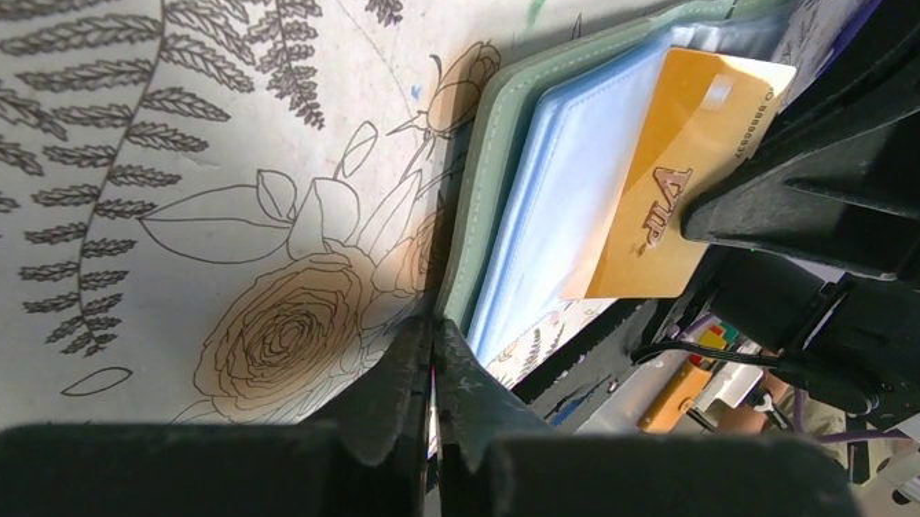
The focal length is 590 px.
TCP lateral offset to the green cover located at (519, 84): Right by 0.018 m.
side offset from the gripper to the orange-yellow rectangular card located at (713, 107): Right by 0.081 m.
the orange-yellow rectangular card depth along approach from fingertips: 0.059 m.
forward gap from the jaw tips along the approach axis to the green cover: 0.016 m.
